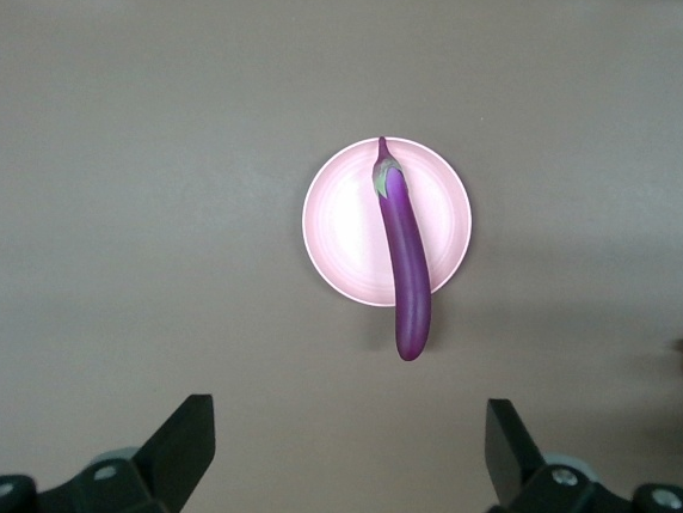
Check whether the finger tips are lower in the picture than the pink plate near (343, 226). Yes.
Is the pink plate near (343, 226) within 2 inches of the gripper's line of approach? No.
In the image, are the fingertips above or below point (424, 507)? Above.
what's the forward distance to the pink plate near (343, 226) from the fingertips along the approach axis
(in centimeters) 40.4 centimeters.
